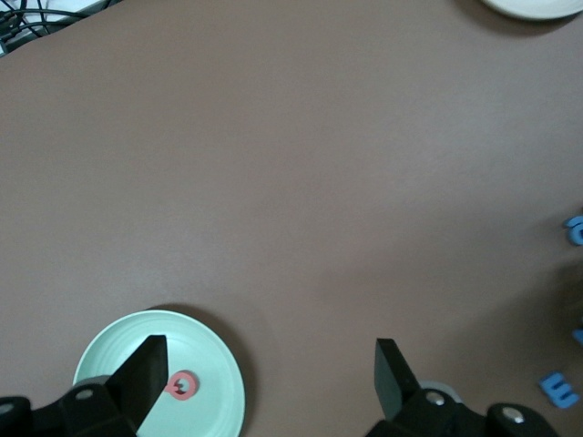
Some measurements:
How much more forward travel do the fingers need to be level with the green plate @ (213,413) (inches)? Approximately 9 inches.
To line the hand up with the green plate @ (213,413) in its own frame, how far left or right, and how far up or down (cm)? Move the gripper 8 centimetres left and 18 centimetres down.
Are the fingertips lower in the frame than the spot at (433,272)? Yes.
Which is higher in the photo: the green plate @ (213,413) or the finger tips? The finger tips are higher in the photo.
